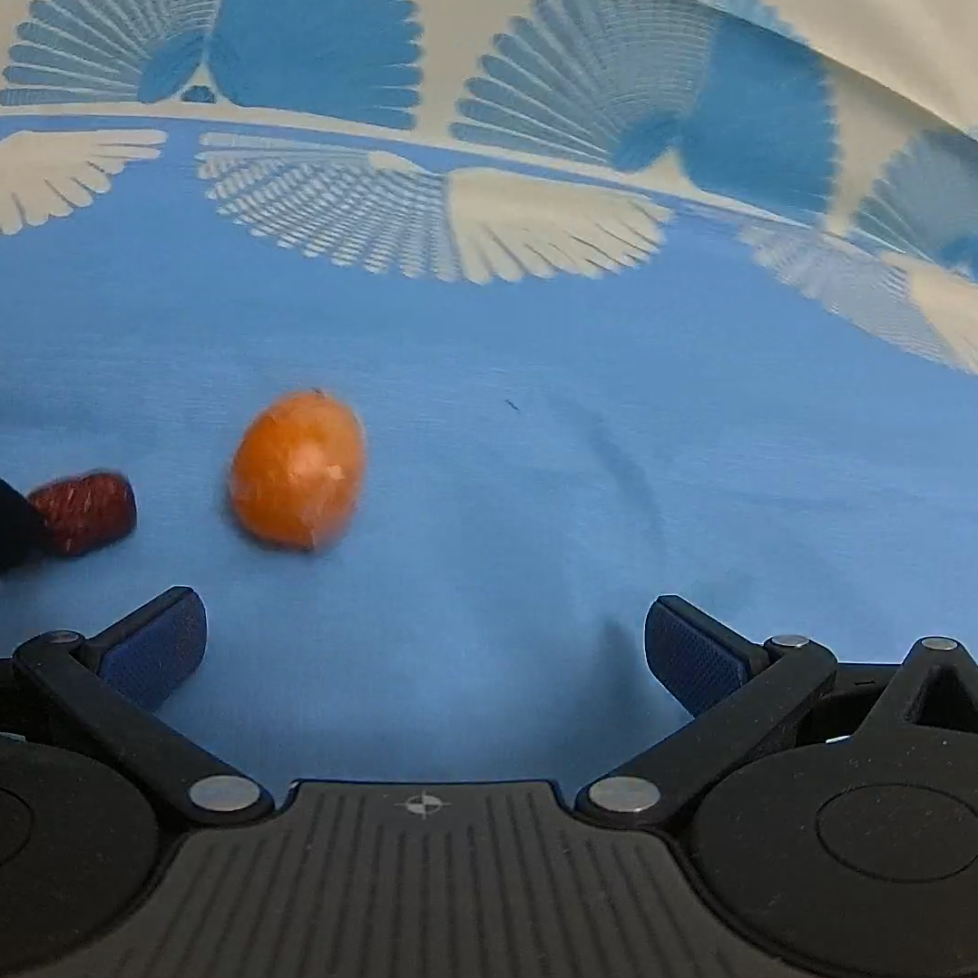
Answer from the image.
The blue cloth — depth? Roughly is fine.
9 inches
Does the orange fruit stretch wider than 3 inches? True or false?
false
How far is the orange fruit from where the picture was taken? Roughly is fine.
6 inches
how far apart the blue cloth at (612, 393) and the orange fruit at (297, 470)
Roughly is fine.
5 inches
